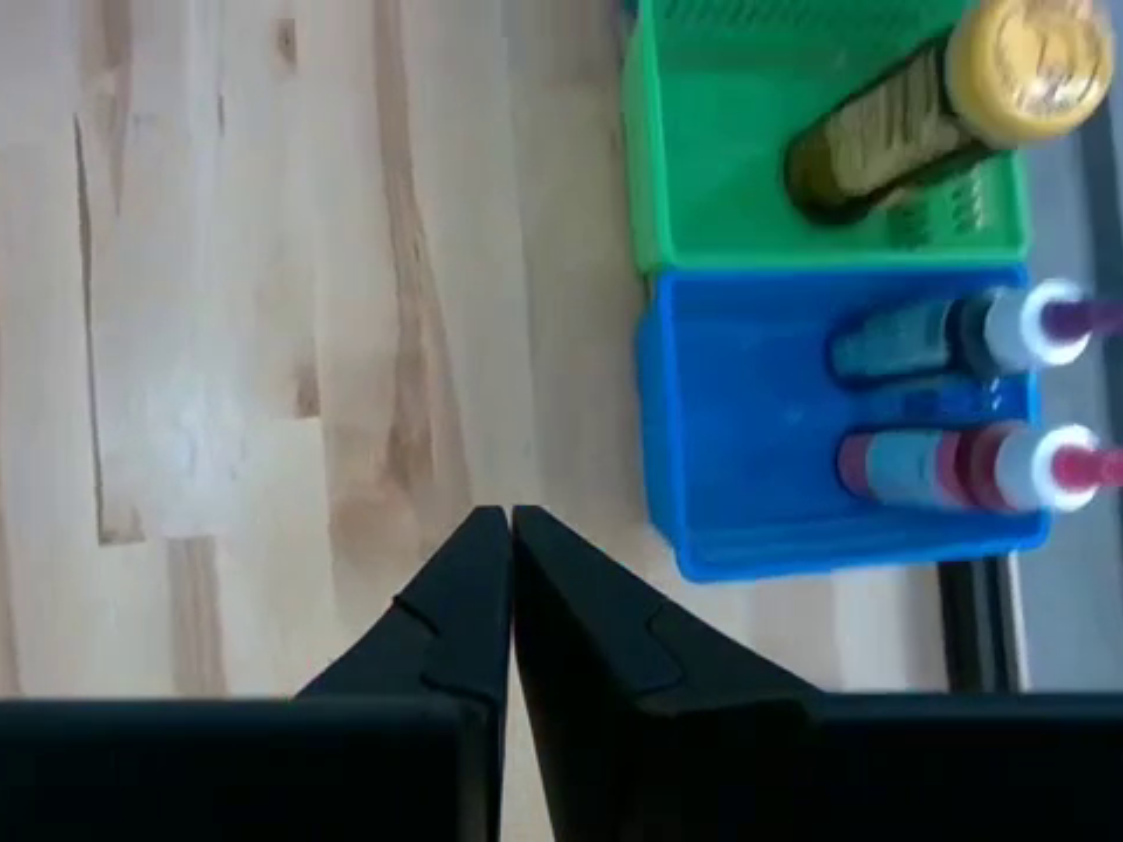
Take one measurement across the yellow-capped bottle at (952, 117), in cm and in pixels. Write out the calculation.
Actual size ≈ 4.3 cm
Endpoints: (923, 45), (972, 164)
Apparent size = √((972 − 923)² + (164 − 45)²) = 129 px
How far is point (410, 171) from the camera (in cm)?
31.5
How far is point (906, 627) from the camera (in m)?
0.341
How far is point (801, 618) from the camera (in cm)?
33.3
